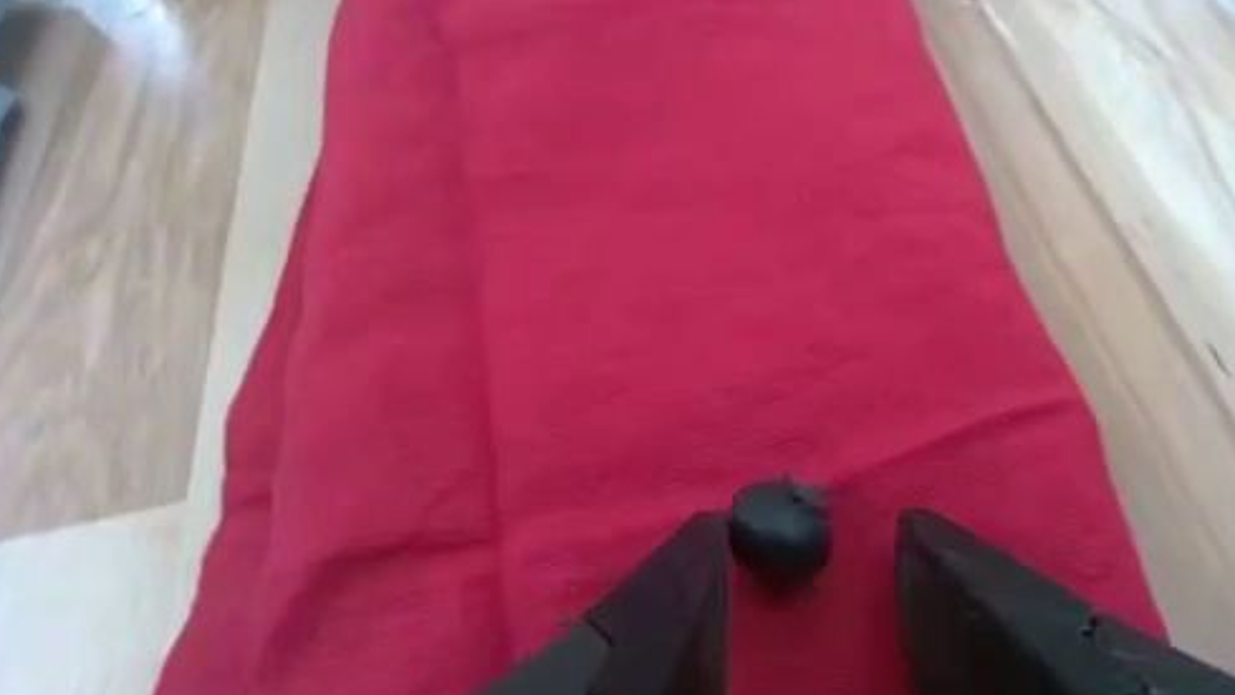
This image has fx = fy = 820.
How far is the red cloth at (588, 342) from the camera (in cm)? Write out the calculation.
True size: about 14.4 cm
Opposite edges: (285, 269), (1103, 466)
Apparent size = sqrt((1103 - 285)^2 + (466 - 269)^2) = 841 px
Distance from the camera = focal length * true size / apparent size = 820 * 14.4 / 841 = 14.0 cm
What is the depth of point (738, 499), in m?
0.110
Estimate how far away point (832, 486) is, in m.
0.115
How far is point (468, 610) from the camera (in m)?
0.111
